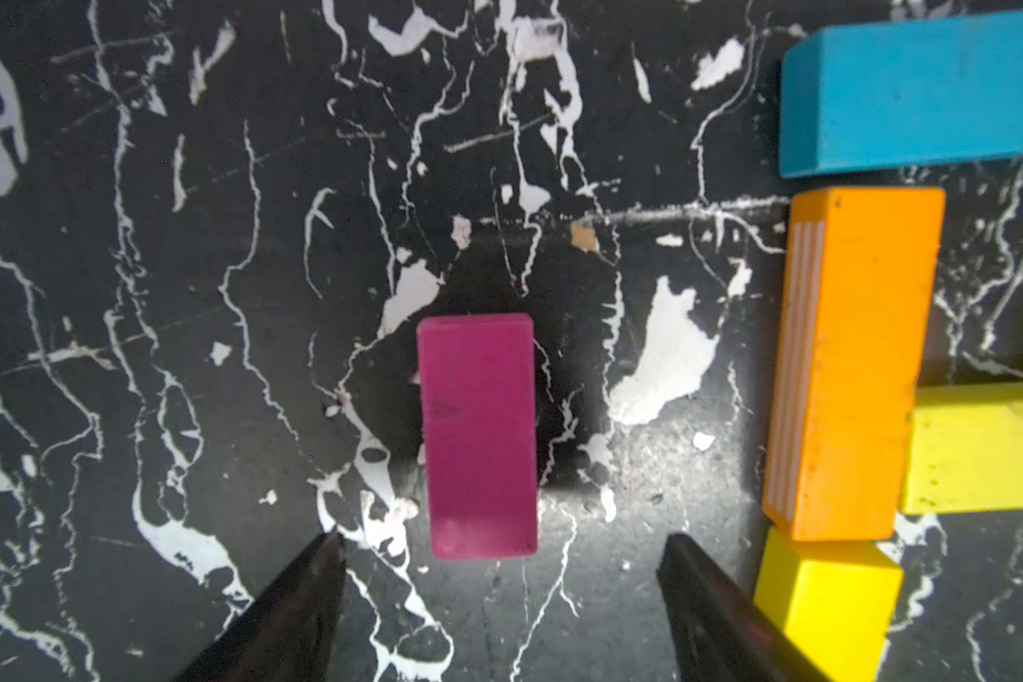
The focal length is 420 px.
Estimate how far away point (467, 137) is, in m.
0.110
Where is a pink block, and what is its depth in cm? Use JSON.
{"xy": [477, 351], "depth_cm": 10.4}
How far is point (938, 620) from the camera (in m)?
0.133
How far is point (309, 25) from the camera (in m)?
0.105
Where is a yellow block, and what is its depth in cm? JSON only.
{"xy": [993, 463], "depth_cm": 11.0}
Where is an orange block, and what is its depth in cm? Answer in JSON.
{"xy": [865, 236], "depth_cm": 10.1}
